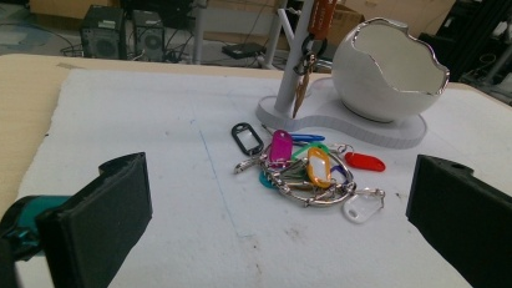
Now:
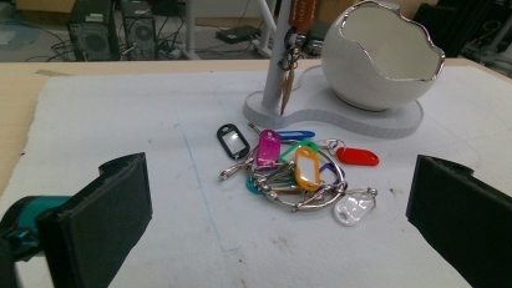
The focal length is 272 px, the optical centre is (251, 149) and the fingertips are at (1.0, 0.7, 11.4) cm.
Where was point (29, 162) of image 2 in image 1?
[53, 143]
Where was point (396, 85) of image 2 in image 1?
[403, 96]
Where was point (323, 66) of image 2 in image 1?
[333, 78]
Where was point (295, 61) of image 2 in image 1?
[310, 67]
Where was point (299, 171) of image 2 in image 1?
[311, 169]
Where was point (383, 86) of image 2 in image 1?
[390, 97]
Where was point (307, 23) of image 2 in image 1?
[324, 31]
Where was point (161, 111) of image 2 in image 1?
[178, 107]
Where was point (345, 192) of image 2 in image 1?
[354, 192]
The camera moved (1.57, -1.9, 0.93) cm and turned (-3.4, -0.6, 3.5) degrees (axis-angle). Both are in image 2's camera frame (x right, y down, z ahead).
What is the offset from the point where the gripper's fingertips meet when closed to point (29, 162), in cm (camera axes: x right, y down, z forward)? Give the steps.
In image 1: (53, 143)
Lens distortion: small
With the camera's turn undone = (53, 143) rotated by (3.4, 0.6, -3.5) degrees = (56, 139)
Disparity in x = 56 - 29 = 27 px
Pixels from centre = 56 - 251 = -195 px
Depth = (focal length * move right - pixels from centre * move ahead) / disparity = (272 * 1.57 - (-195) * 0.93) / 27 = (427.04 - (-181.35)) / 27 = 608.39 / 27 = 22.5 cm
Right of the camera ~ -18.7 cm
Down from the camera ~ 1.1 cm
Offset = (right, down, depth) - fingertips = (-18.7, 1.1, 22.5) - (1.0, 0.7, 11.4) = (-19.7, 0.4, 11.1) cm
Would closing now pinch that exact spot? no
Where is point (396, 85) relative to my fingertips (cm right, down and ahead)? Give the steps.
In image 1: (403, 96)
Lens distortion: small
With the camera's turn undone = (403, 96) rotated by (3.4, 0.6, -3.5) degrees = (405, 69)
Disparity in y = 69 - 85 = -16 px
Pixels from centre = 69 - 149 = -80 px
Depth = (focal length * move down - pixels from centre * move ahead) / disparity = (272 * (-1.9) - (-80) * 0.93) / (-16) = (-516.8 - (-74.4)) / (-16) = -442.4 / (-16) = 27.6 cm
Right of the camera ~ 14.8 cm
Down from the camera ~ -6.6 cm
Offset = (right, down, depth) - fingertips = (14.8, -6.6, 27.6) - (1.0, 0.7, 11.4) = (13.8, -7.3, 16.2) cm
Would closing now pinch that exact spot? no
